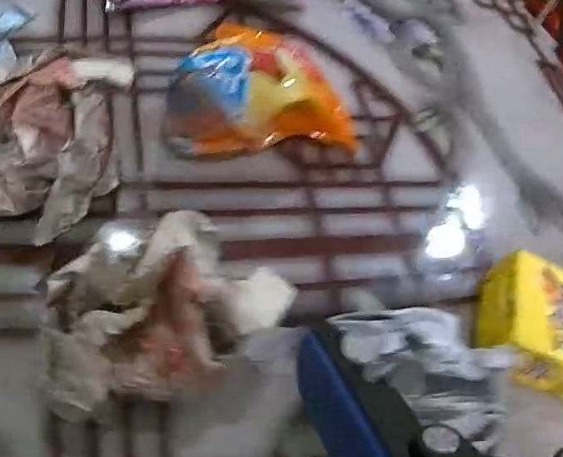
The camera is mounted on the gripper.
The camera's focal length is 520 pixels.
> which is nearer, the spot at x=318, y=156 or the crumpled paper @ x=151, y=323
Closer: the crumpled paper @ x=151, y=323
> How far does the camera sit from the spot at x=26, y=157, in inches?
The spot at x=26, y=157 sits about 6.9 in away.
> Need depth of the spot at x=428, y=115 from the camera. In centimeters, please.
Somewhere near 33.8 cm.
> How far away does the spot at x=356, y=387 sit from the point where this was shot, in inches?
3.9 in.
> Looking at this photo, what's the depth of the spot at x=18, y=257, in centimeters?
20.5 cm from the camera.
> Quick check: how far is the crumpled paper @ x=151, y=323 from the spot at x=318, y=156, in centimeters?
That's roughly 15.2 cm.
